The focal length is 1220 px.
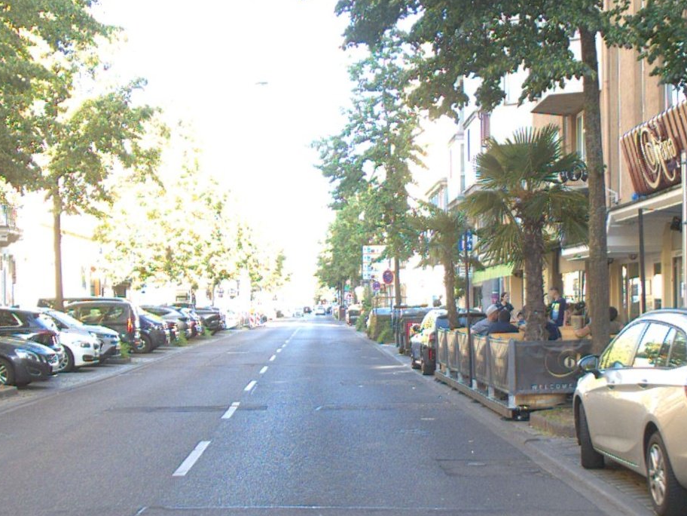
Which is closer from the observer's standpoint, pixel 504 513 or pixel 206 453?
pixel 504 513

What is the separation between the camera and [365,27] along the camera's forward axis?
1583 centimetres

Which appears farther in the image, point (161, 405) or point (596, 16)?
point (161, 405)

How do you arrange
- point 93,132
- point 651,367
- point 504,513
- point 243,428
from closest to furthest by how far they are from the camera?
point 504,513
point 651,367
point 243,428
point 93,132

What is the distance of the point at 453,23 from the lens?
558 inches

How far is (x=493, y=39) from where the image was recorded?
1707cm

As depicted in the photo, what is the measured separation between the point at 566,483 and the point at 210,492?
3.08 metres

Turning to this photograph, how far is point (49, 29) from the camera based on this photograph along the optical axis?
24.5 metres

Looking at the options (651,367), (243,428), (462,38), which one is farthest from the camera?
(462,38)

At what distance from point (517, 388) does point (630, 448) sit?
6429 mm

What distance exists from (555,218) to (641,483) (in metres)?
7.80

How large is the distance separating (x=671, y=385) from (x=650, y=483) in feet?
4.99

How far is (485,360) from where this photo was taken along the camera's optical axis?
62.5ft

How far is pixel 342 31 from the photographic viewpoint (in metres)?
15.7

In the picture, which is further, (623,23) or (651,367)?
(623,23)

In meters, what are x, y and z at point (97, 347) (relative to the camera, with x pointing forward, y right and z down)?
(31.60, -6.40, 2.21)

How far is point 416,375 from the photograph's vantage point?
27.3 metres

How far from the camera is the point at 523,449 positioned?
13.0 meters

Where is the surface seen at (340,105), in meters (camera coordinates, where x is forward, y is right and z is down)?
(51.36, -0.10, -6.08)

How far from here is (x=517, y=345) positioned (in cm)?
1655

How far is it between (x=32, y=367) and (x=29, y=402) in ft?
12.2

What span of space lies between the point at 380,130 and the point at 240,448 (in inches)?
1525

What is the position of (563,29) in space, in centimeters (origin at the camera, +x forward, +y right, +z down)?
(1379, 248, -244)
